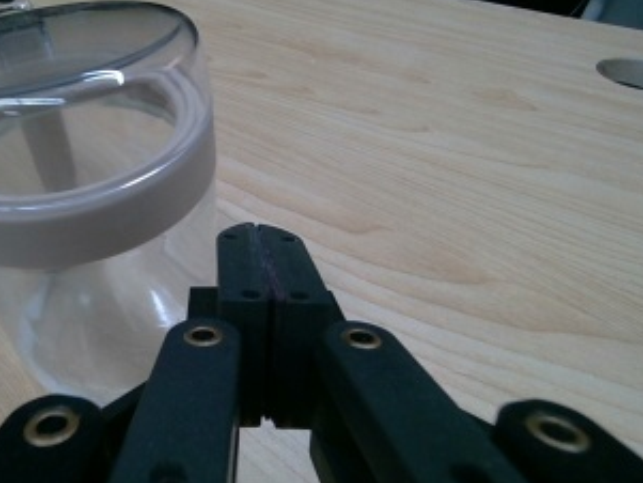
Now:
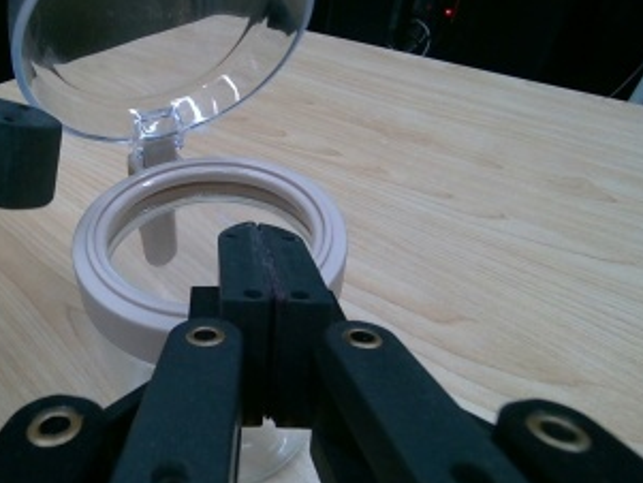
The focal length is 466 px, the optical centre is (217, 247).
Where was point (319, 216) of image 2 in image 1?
[185, 101]
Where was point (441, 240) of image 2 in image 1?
[362, 155]
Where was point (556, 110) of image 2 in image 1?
[487, 25]
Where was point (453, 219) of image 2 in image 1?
[377, 133]
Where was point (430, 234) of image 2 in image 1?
[352, 149]
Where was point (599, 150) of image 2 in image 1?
[525, 62]
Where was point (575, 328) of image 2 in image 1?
[487, 230]
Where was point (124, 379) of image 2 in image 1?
[25, 309]
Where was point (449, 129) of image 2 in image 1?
[380, 47]
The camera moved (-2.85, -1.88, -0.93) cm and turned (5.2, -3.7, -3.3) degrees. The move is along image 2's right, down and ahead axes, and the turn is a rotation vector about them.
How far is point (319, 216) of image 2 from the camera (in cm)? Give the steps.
Match in image 1: (185, 101)
Lens distortion: small
With the camera's turn undone = (185, 101) rotated by (-5.2, 3.7, 3.3) degrees = (223, 146)
Parallax in x = 223 − 319 = -96 px
Pixels from centre = 223 − 217 = 6 px
Depth = (focal length × move right − pixels from centre × move ahead) ÷ parallax = (466 × (-2.85) − 6 × (-0.93)) ÷ (-96) = (-1328.1 − (-5.58)) ÷ (-96) = -1322.52 ÷ (-96) = 13.8 cm
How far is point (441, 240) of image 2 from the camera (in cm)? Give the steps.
Match in image 1: (362, 155)
Lens distortion: small
With the camera's turn undone = (362, 155) rotated by (-5.2, 3.7, 3.3) degrees = (398, 206)
Parallax in x = 398 − 441 = -43 px
Pixels from centre = 398 − 217 = 181 px
Depth = (focal length × move right − pixels from centre × move ahead) ÷ parallax = (466 × (-2.85) − 181 × (-0.93)) ÷ (-43) = (-1328.1 − (-168.33)) ÷ (-43) = -1159.77 ÷ (-43) = 27.0 cm
